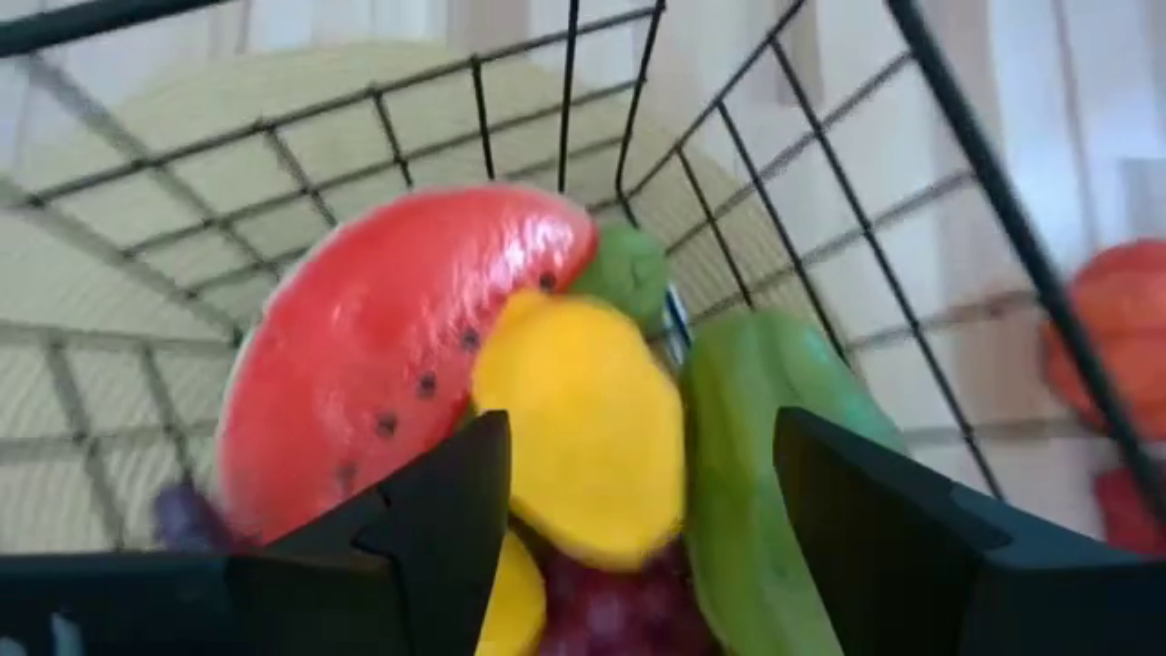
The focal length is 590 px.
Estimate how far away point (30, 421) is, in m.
0.199
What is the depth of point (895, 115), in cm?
27.0
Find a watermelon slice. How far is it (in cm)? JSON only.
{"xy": [350, 379], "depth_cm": 16.6}
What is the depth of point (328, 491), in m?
0.161
